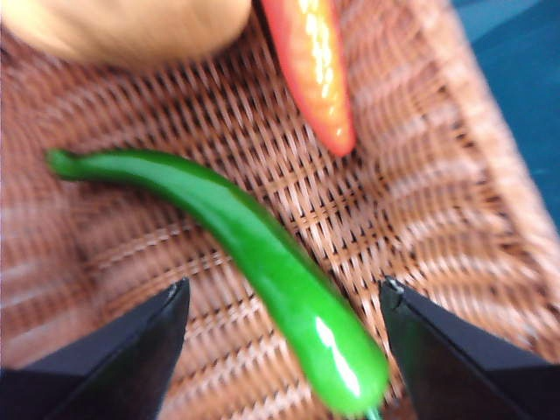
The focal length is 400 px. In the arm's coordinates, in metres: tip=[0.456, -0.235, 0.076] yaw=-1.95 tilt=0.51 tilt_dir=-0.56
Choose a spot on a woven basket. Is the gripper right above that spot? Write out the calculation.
Woven basket: pixel (432, 206)
Where the gripper would land: (281, 288)
Gap right in the picture ≈ 0.067 m
Gap up in the picture ≈ 0.034 m
Picture right, in the arm's axes = (cos(yaw), sin(yaw)) = (cos(-1.95), sin(-1.95)) = (-0.370, -0.929)
Picture up, in the arm's axes = (-sin(yaw), cos(yaw)) = (0.929, -0.370)
Move = gap right × picture right + gap up × picture up = 0.067 × (-0.370, -0.929) + 0.034 × (0.929, -0.370) = (0.007, -0.075) m
Goal = tip + move = (0.456, -0.235) + (0.007, -0.075) = (0.463, -0.310) m
Distance to move = √(0.007² + (-0.075)²) = 0.075 m
Lined up (within 0.02 m)? 0.075 ≥ 0.02, so no
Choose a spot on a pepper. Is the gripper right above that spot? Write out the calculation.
Pepper: pixel (304, 25)
Where the gripper would land: (281, 288)
Gap right in the picture ≈ 0.009 m
Gap up in the picture ≈ 0.104 m
Picture right, in the arm's axes = (cos(yaw), sin(yaw)) = (cos(-1.95), sin(-1.95)) = (-0.370, -0.929)
Picture up, in the arm's axes = (-sin(yaw), cos(yaw)) = (0.929, -0.370)
Move = gap right × picture right + gap up × picture up = 0.009 × (-0.370, -0.929) + 0.104 × (0.929, -0.370) = (0.093, -0.047) m
Goal = tip + move = (0.456, -0.235) + (0.093, -0.047) = (0.549, -0.282) m
Distance to move = √(0.093² + (-0.047)²) = 0.104 m
Lined up (within 0.02 m)? 0.104 ≥ 0.02, so no
